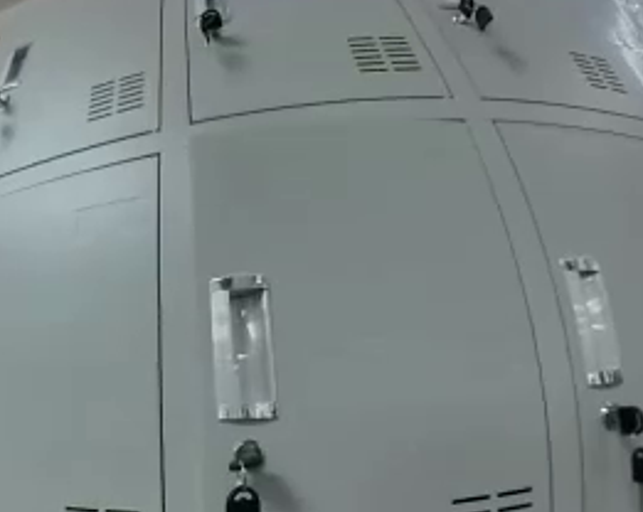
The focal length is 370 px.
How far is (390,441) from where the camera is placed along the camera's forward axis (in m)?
0.241

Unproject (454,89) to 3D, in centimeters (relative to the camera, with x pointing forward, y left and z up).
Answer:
(39.8, -14.0, 17.1)

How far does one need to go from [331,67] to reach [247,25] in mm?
123

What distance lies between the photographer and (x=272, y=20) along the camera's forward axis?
0.435 meters

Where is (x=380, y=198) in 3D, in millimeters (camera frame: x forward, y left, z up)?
(327, -49, 48)

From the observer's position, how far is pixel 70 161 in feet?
1.094

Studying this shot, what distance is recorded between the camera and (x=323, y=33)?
1.401ft

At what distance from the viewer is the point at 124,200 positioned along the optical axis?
314 mm

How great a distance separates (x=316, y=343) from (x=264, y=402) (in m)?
0.057

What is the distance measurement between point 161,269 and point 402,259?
0.191 metres

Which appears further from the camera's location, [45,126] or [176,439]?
[45,126]

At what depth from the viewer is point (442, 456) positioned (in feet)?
0.789

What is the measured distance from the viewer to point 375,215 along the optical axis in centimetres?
31.9

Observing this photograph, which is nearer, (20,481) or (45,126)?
(20,481)

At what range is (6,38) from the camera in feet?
1.485

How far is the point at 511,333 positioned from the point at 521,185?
0.459ft

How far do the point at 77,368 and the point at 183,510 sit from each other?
14.4cm

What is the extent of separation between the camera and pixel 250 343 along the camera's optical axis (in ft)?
0.858

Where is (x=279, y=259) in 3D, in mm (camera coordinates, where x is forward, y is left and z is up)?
(295, 32, -2)

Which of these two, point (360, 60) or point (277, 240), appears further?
point (360, 60)

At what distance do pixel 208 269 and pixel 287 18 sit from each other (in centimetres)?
33.6
